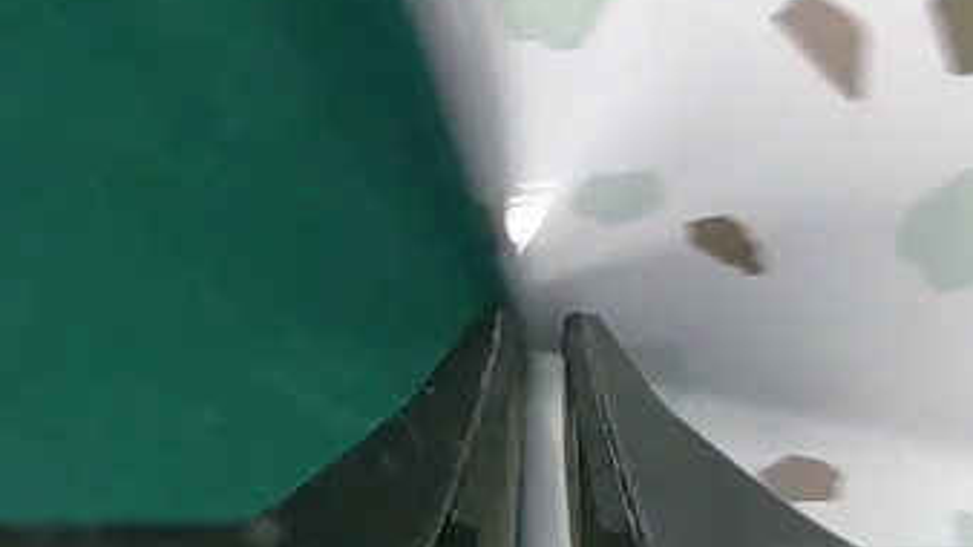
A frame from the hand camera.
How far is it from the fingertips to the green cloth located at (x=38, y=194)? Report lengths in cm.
around 7.7 cm

